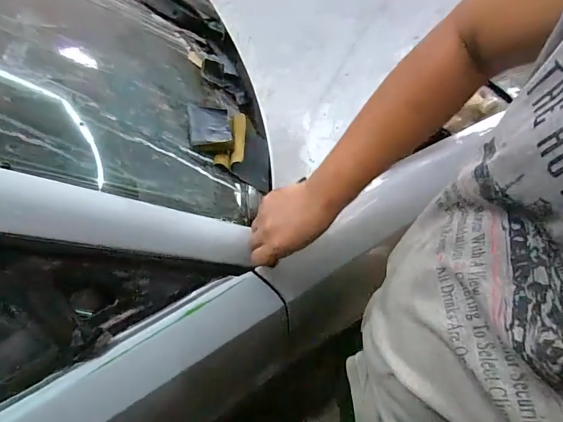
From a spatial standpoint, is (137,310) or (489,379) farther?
(137,310)

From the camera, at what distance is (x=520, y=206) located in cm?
26.4

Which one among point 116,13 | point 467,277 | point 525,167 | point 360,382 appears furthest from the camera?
point 116,13

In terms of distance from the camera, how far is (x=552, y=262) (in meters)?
0.251

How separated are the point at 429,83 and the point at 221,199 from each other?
317 millimetres

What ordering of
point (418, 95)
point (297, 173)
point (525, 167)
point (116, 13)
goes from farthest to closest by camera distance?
point (116, 13) > point (297, 173) > point (418, 95) > point (525, 167)

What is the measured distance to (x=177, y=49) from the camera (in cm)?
80.0

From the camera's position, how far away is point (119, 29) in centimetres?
68.8

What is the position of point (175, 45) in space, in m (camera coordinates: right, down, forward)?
(-0.237, -0.369, 0.812)

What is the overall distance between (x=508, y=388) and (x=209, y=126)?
518 millimetres

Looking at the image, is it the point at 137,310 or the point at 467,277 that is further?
the point at 137,310

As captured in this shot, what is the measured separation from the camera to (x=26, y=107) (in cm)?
39.7

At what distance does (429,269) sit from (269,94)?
0.426m

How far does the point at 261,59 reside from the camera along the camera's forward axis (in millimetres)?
647

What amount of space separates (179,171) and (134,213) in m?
0.126

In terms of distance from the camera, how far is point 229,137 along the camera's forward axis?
61.2 cm

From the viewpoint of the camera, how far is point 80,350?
41.7 centimetres

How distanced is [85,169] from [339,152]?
0.299m

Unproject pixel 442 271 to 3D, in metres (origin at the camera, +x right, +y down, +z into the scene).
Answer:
(0.136, 0.051, 0.320)

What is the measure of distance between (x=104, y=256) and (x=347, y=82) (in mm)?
465

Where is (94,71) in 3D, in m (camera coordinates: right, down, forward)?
(-0.268, -0.199, 0.513)

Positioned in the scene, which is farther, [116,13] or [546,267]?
[116,13]

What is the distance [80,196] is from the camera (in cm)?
36.8
